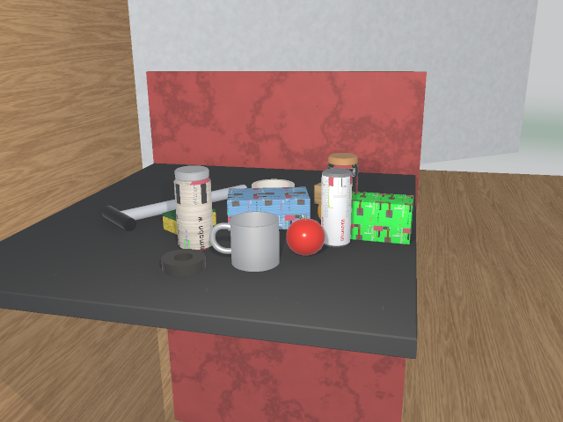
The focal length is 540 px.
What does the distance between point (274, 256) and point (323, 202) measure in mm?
142

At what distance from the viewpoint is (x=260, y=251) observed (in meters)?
0.864

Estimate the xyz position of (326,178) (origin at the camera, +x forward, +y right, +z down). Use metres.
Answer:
(0.935, 0.078, -0.057)

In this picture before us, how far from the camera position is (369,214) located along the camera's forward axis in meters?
0.982

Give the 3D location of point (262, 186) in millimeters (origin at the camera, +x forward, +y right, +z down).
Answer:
(1227, -42, -55)

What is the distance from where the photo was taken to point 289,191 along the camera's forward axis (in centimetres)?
109.6

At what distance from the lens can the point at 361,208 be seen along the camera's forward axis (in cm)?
98.3

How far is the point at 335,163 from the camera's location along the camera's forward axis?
1086 mm

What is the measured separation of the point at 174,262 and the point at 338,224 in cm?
29.0

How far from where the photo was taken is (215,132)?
1569 mm

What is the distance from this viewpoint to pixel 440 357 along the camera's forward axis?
7.566 ft

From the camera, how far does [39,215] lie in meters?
1.186

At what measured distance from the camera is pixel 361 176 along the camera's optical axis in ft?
4.753

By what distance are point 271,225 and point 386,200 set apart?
0.248m

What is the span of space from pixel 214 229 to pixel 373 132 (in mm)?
718

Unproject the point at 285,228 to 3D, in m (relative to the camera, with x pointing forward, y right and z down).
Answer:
(1.060, 0.008, 0.033)
